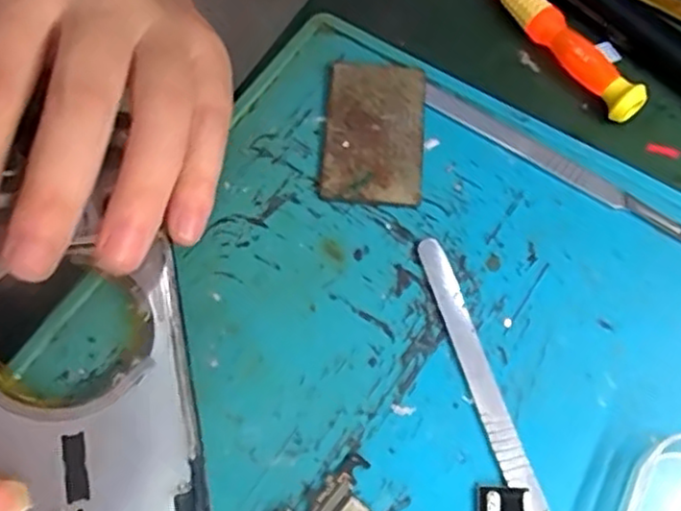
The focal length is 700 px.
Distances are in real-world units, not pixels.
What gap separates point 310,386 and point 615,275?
114mm

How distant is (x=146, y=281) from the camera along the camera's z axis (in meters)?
0.23

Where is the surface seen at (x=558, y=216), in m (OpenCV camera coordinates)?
(0.080, -0.014, 0.252)

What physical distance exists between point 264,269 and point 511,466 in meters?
0.10

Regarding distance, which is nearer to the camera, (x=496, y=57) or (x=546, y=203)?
(x=546, y=203)

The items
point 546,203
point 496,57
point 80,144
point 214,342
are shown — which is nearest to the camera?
point 80,144

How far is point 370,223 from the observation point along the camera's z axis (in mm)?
250

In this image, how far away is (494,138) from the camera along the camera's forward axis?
266 millimetres

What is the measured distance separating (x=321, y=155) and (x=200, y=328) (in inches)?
3.09

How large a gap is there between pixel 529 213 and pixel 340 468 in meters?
0.11

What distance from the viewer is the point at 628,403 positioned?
0.727 ft

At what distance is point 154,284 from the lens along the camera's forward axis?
9.07 inches

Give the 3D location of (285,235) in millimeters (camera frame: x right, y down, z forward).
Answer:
(-19, -7, 246)

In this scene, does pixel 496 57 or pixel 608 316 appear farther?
pixel 496 57

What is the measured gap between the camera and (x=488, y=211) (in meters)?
0.25

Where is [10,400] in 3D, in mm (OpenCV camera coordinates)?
(-97, 43, 209)

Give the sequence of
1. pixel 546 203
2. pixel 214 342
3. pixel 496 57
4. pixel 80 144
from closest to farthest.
pixel 80 144, pixel 214 342, pixel 546 203, pixel 496 57

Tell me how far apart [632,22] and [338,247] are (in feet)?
0.50

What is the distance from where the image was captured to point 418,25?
0.29m

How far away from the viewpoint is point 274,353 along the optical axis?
0.747ft

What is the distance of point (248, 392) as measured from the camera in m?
0.22

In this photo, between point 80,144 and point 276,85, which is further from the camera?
point 276,85

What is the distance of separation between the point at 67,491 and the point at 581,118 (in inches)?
8.89
